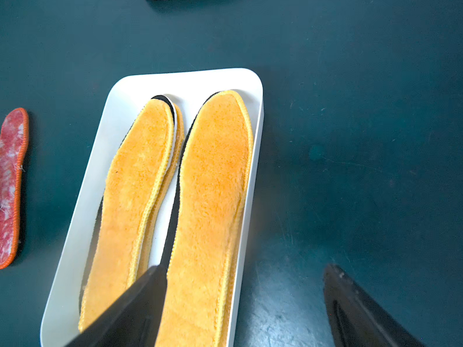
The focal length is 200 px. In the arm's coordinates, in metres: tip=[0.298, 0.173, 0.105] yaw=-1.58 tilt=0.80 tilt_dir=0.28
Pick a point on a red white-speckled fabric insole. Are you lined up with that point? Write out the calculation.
Red white-speckled fabric insole: at (14, 136)
Where the gripper would land if lowered vertically: (271, 258)
Error right in the picture ~ -0.413 m
Error up in the picture ~ 0.161 m
Picture right, in the arm's axes = (cos(yaw), sin(yaw)) = (cos(-1.58), sin(-1.58)) = (-0.009, -1.000)
Picture up, in the arm's axes = (-sin(yaw), cos(yaw)) = (1.000, -0.009)
Move = error right * picture right + error up * picture up = -0.413 * (-0.009, -1.000) + 0.161 * (1.000, -0.009) = (0.165, 0.412) m
Goal = tip + move = (0.298, 0.173) + (0.165, 0.412) = (0.463, 0.585) m
Length of the move = sqrt(0.165**2 + 0.412**2) = 0.444 m
Lined up (within 0.02 m)? 0.444 >= 0.02, so no
